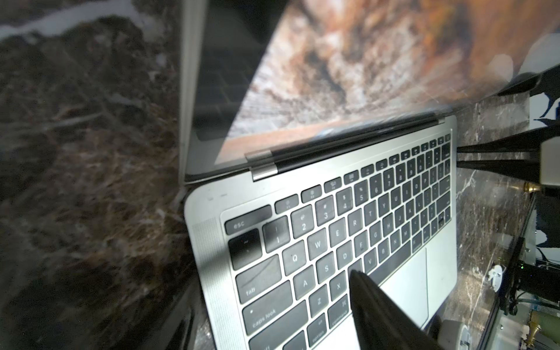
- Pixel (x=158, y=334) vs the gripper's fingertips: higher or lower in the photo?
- lower
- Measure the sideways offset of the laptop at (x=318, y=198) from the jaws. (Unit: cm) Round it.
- right 3 cm
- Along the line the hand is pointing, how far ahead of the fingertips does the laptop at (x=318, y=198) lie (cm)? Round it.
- about 4 cm
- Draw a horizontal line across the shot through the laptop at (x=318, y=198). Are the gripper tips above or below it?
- below
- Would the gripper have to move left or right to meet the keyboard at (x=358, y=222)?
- right
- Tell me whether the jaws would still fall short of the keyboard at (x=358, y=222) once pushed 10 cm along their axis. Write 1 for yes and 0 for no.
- 0
